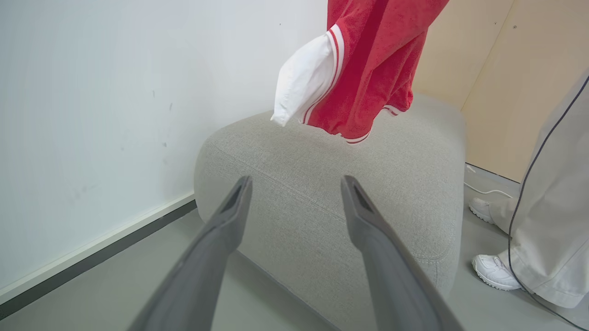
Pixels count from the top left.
The real-world distance between the white shoe located at (493,272) and the clothing located at (346,76) is approximately 0.769 m.
The width across the white shoe located at (493,272) works out to 0.076 m.
Looking at the clothing located at (346,76) and the white shoe located at (493,272), what sits nearer the lens is the clothing.
